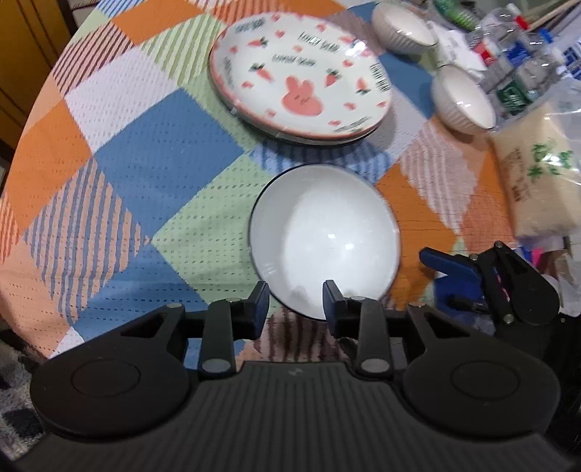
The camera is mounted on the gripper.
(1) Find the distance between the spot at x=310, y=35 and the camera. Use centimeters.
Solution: ~28.5 centimeters
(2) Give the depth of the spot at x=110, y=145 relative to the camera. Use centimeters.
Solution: ~22.6 centimeters
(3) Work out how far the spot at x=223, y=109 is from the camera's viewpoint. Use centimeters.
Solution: ~26.7 centimeters
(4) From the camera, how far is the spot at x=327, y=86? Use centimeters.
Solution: ~27.8 centimeters
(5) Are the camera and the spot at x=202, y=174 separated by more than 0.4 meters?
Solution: no
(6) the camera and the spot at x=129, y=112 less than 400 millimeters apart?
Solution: yes
